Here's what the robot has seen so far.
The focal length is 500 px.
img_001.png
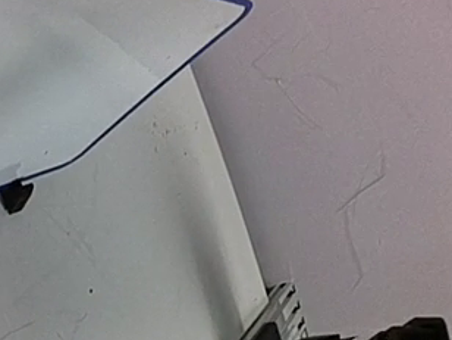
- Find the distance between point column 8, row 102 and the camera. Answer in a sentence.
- The depth at point column 8, row 102 is 0.224 meters.
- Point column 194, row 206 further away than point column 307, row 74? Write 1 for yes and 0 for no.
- 0
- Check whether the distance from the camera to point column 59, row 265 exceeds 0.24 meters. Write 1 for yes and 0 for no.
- 1
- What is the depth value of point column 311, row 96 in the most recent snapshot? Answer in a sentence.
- The depth at point column 311, row 96 in the most recent snapshot is 0.726 meters.
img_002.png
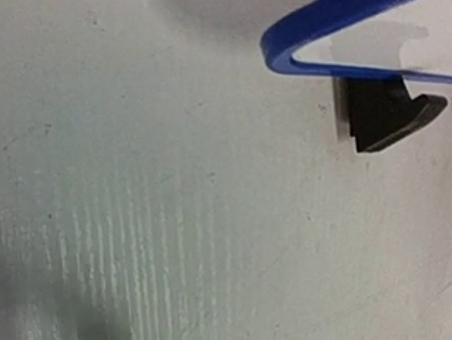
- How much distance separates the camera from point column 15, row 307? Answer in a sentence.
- From the lens, point column 15, row 307 is about 0.094 meters away.
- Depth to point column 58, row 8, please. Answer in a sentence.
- By my estimate, point column 58, row 8 is 0.096 meters from the camera.
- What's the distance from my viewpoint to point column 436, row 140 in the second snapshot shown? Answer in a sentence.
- Measured from the camera, point column 436, row 140 in the second snapshot shown is 0.216 meters away.
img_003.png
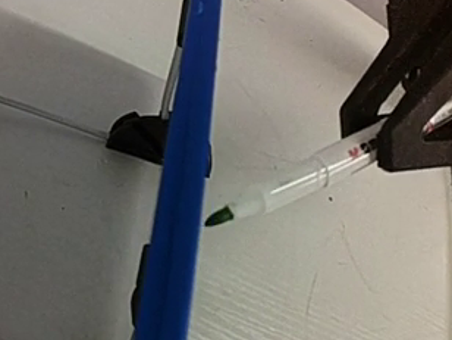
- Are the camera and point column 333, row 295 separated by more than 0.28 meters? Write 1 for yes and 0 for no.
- 1
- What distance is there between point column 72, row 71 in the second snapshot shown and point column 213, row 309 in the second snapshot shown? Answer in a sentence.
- Taking depth into account, point column 72, row 71 in the second snapshot shown and point column 213, row 309 in the second snapshot shown are 0.073 meters apart.
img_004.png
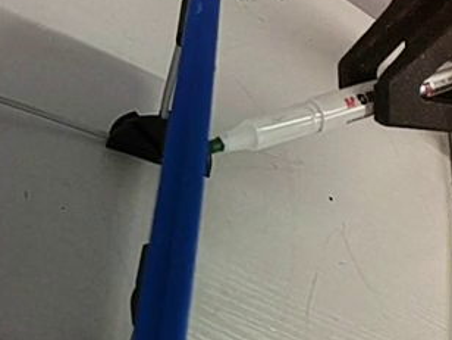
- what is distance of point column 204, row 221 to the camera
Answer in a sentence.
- Point column 204, row 221 is at a depth of 0.339 meters.
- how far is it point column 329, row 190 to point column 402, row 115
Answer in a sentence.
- The direct distance between point column 329, row 190 and point column 402, row 115 works out to 0.277 meters.
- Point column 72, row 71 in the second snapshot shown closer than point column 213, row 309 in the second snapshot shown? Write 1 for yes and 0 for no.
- 1
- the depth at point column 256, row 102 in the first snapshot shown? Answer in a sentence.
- The camera's distance to point column 256, row 102 in the first snapshot shown comes out to 0.758 meters.
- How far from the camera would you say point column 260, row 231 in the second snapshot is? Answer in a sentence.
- By my estimate, point column 260, row 231 in the second snapshot is 0.141 meters from the camera.
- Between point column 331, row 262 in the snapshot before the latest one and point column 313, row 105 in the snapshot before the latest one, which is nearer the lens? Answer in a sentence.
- Of point column 331, row 262 in the snapshot before the latest one and point column 313, row 105 in the snapshot before the latest one, the one nearer the lens is point column 331, row 262 in the snapshot before the latest one.
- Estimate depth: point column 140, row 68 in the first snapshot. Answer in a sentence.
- The camera sees point column 140, row 68 in the first snapshot at a depth of 0.309 meters.
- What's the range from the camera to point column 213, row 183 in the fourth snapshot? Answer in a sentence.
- The range from the camera to point column 213, row 183 in the fourth snapshot is 0.360 meters.
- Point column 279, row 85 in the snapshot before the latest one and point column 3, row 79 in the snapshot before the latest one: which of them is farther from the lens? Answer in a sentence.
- Seen from the camera, of point column 279, row 85 in the snapshot before the latest one and point column 3, row 79 in the snapshot before the latest one the further one is point column 279, row 85 in the snapshot before the latest one.
